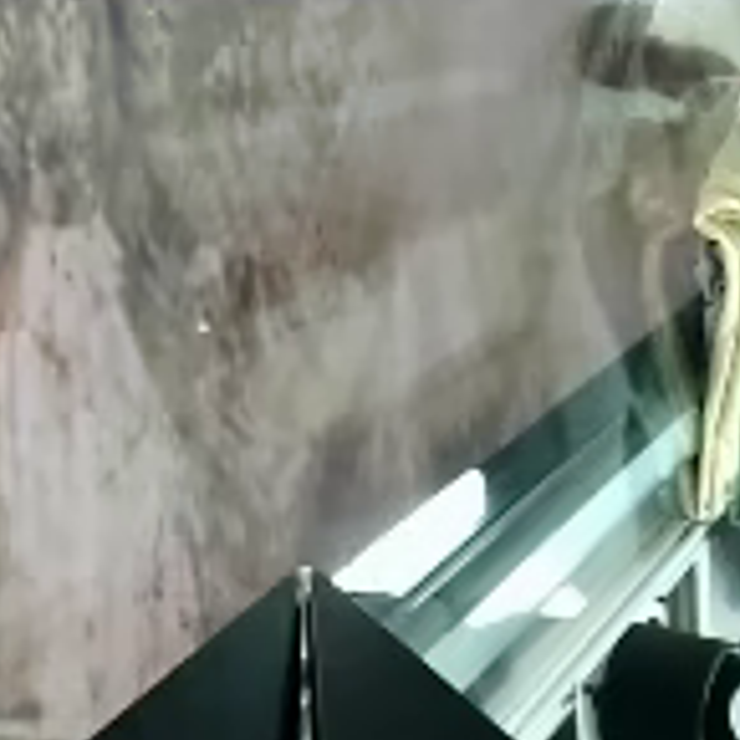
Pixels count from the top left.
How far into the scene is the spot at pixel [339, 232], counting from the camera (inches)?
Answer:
Approximately 23.8 in
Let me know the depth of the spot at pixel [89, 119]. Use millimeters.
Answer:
Approximately 461 mm
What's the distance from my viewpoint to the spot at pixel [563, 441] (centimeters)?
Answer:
Approximately 83.8 cm
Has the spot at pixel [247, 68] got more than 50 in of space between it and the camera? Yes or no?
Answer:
No
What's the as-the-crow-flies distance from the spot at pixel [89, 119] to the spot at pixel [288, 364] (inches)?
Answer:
Approximately 6.5 in
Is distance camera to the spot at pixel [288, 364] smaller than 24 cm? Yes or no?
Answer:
No
